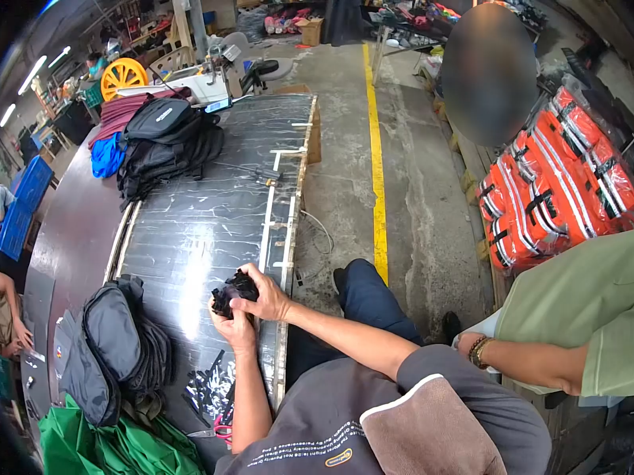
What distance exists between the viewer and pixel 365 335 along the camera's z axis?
1.365 feet

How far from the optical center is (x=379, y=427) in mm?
181

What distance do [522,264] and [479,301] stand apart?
38.2 cm

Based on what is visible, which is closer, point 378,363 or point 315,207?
point 378,363

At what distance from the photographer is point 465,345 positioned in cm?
46.7

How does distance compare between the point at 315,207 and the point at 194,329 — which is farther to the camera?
the point at 315,207

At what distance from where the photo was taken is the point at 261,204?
666 mm

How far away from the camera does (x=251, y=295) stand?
18.64 inches

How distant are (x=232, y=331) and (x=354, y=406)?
0.951 feet

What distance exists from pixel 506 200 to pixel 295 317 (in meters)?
1.361

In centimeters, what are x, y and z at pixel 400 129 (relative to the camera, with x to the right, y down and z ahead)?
(70.5, -94.0, 187.4)

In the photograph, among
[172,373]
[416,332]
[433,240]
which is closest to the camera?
[172,373]

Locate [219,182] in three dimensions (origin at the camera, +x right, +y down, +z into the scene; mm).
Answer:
(-304, -172, 706)

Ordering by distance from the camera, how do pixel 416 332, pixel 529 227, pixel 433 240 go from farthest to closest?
pixel 433 240 > pixel 529 227 > pixel 416 332

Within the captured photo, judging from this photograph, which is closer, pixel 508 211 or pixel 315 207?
pixel 508 211

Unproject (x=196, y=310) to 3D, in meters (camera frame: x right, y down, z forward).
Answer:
(-0.313, 0.185, 0.554)

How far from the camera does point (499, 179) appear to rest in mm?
1184

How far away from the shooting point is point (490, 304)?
1.199 meters

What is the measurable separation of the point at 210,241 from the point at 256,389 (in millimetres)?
401

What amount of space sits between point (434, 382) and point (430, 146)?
207.5 cm

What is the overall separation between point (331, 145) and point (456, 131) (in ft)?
3.589

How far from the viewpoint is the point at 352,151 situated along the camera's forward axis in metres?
1.776

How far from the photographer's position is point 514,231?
1.014 metres
